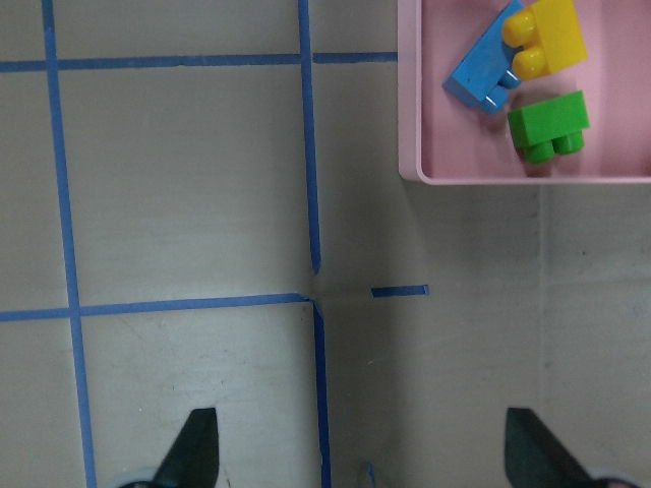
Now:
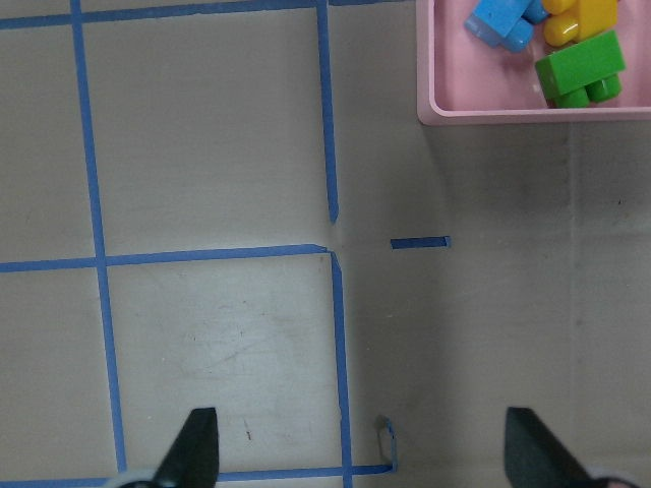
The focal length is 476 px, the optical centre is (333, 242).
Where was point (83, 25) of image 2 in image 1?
[59, 73]
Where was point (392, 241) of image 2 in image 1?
[372, 290]
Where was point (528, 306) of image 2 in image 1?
[500, 351]
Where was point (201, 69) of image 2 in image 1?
[184, 120]
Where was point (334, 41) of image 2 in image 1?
[318, 96]
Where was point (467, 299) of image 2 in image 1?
[443, 345]
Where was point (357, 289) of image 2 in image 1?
[338, 337]
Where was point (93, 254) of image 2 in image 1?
[66, 305]
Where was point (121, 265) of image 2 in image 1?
[96, 316]
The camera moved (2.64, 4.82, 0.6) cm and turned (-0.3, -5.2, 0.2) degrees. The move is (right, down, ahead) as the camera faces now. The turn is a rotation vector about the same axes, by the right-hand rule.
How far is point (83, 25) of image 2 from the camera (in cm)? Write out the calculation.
In image 1: (59, 73)
Lens distortion: small
Without the rotation = (59, 73) rotated by (0.3, 5.2, -0.2) degrees = (113, 79)
Shift in y = 79 - 25 = 54 px
Pixels from centre = 79 - 242 = -163 px
Depth = (focal length * move down - pixels from centre * move ahead) / shift = (476 * 4.82 - (-163) * 0.6) / 54 = (2294.32 - (-97.8)) / 54 = 2392.12 / 54 = 44.3 cm
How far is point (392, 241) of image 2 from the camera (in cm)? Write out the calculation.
In image 1: (372, 290)
Lens distortion: small
Without the rotation = (372, 290) rotated by (0.3, 5.2, -0.2) degrees = (416, 288)
Shift in y = 288 - 241 = 47 px
Pixels from centre = 288 - 242 = 46 px
Depth = (focal length * move down - pixels from centre * move ahead) / shift = (476 * 4.82 - 46 * 0.6) / 47 = (2294.32 - 27.6) / 47 = 2266.72 / 47 = 48.2 cm
